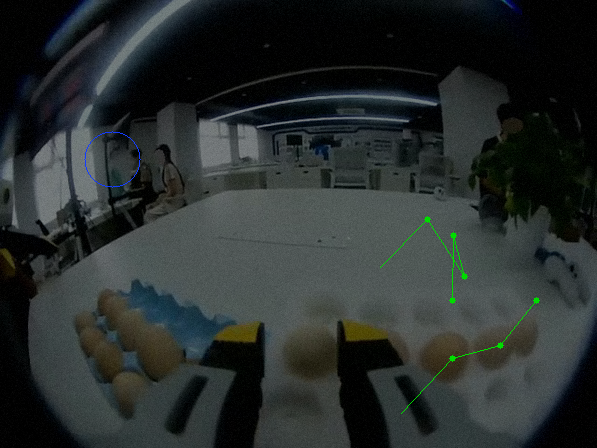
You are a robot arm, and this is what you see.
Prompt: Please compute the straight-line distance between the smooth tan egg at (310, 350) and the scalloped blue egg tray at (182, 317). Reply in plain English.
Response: ~0.142 metres

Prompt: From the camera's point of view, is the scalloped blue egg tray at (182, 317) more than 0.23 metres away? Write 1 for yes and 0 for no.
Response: 0

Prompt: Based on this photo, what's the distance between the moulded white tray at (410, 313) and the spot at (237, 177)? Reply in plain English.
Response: Best guess: 3.273 metres.

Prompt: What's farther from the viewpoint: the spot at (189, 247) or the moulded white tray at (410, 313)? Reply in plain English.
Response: the spot at (189, 247)

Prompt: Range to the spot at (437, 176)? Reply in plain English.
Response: About 1.971 metres.

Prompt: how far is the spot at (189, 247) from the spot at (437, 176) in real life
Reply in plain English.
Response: About 2.640 metres.

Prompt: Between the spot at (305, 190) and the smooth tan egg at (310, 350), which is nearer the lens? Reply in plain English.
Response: Pretty sure it's the smooth tan egg at (310, 350).

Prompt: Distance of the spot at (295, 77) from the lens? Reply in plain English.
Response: The depth is 3.071 metres.

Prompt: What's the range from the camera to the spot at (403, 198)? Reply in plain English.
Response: 0.696 metres from the camera.

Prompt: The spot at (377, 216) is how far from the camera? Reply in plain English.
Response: It's 0.505 metres away.

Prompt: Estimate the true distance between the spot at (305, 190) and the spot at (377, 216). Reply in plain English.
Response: About 0.455 metres.

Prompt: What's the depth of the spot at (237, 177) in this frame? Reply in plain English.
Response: Close to 3.068 metres.

